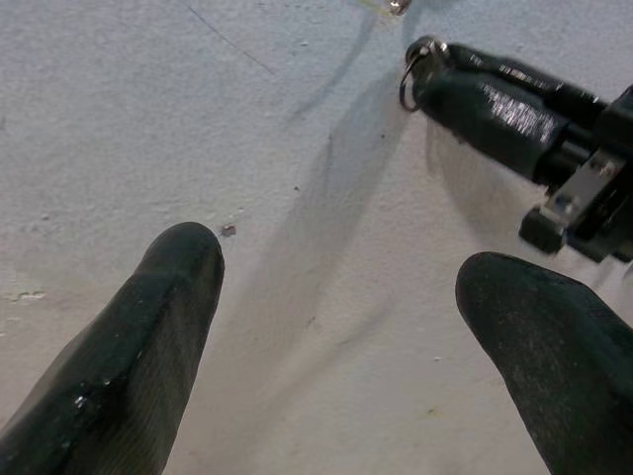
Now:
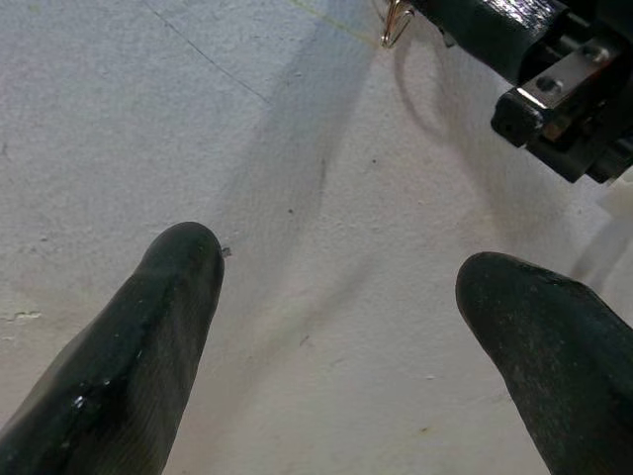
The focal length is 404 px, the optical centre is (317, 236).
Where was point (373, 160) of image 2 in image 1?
[381, 135]
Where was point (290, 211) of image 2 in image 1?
[296, 188]
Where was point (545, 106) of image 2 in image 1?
moved
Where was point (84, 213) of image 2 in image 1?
[86, 190]
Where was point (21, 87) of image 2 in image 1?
[17, 58]
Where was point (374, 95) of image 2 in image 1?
[382, 66]
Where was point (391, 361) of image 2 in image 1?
[398, 342]
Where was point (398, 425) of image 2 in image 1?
[404, 406]
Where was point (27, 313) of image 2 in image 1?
[31, 293]
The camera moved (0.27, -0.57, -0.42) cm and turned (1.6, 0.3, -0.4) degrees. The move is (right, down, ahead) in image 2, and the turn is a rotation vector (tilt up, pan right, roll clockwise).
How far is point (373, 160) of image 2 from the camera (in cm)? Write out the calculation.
In image 1: (381, 135)
Lens distortion: small
Corrected for the turn = (381, 135) rotated by (-1.6, -0.3, 0.4) degrees = (379, 147)
Parallax in y = 147 − 160 = -13 px
Pixels from centre = 147 − 236 = -89 px
Depth = (focal length × move down − pixels from centre × move ahead) / parallax = (404 × (-0.57) − (-89) × (-0.42)) / (-13) = (-230.28 − 37.38) / (-13) = -267.66 / (-13) = 20.6 cm
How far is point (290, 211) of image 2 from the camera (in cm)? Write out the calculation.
In image 1: (296, 188)
Lens distortion: small
Corrected for the turn = (296, 188) rotated by (-1.6, -0.3, 0.4) degrees = (294, 199)
Parallax in y = 199 − 211 = -12 px
Pixels from centre = 199 − 236 = -37 px
Depth = (focal length × move down − pixels from centre × move ahead) / parallax = (404 × (-0.57) − (-37) × (-0.42)) / (-12) = (-230.28 − 15.54) / (-12) = -245.82 / (-12) = 20.5 cm
